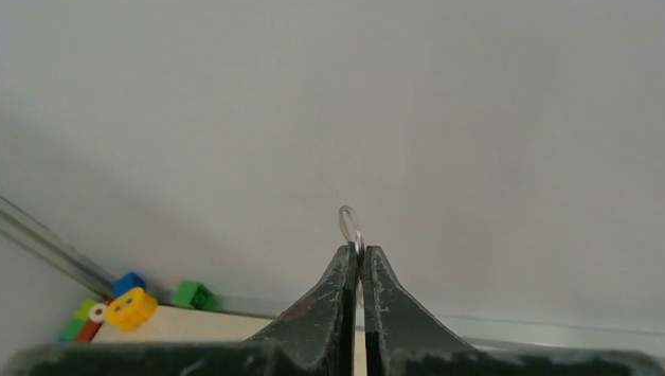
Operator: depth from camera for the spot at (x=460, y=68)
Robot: Roughly 25.9 centimetres.
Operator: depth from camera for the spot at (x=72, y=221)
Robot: Roughly 63.5 centimetres.
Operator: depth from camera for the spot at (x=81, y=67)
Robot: Roughly 37.3 centimetres.
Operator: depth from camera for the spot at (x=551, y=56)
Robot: Roughly 23.3 centimetres.
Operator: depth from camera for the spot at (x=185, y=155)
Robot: Roughly 42.3 centimetres.
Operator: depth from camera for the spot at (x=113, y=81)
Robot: Roughly 37.4 centimetres.
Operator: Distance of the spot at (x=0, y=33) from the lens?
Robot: Roughly 37.3 centimetres.
